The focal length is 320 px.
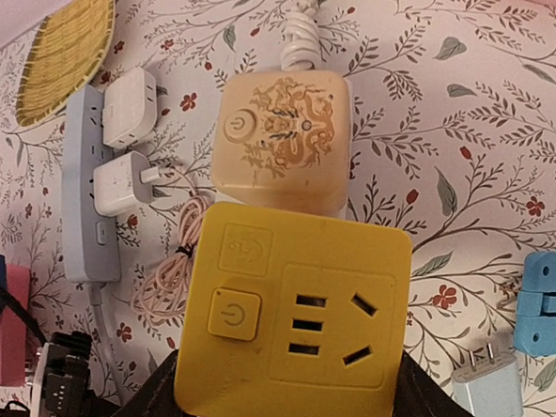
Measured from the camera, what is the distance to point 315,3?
0.774 ft

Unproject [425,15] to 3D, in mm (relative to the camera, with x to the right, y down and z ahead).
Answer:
(122, -159, 211)

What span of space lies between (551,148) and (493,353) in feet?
0.494

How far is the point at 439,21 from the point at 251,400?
0.280m

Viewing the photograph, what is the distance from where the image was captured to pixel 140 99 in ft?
0.784

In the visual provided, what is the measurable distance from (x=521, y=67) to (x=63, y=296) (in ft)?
1.491

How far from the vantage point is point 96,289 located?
247mm

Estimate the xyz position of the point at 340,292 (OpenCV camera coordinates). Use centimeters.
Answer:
(1.6, 2.2, 8.1)

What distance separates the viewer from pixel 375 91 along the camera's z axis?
212mm

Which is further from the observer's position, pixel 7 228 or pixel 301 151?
pixel 7 228

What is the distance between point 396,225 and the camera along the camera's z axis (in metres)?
0.194

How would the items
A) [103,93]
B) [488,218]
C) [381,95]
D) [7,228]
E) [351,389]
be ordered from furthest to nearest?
[7,228], [103,93], [381,95], [488,218], [351,389]

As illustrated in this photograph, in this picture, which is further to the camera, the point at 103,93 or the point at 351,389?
the point at 103,93

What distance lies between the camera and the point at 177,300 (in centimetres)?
22.4

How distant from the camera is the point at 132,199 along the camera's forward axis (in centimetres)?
22.4

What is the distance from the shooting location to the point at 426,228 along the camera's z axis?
0.189 metres

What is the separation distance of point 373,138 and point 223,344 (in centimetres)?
17.3

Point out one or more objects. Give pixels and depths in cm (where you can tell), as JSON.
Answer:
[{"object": "blue plug", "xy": [549, 302], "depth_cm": 13.8}, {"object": "grey-blue strip", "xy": [83, 194], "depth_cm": 22.0}, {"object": "light blue adapter", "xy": [488, 383], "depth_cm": 13.8}, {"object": "beige cube plug", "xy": [280, 138], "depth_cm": 12.6}, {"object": "yellow cube plug", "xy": [296, 321], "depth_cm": 7.9}, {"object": "coiled pink cable", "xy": [174, 270]}]
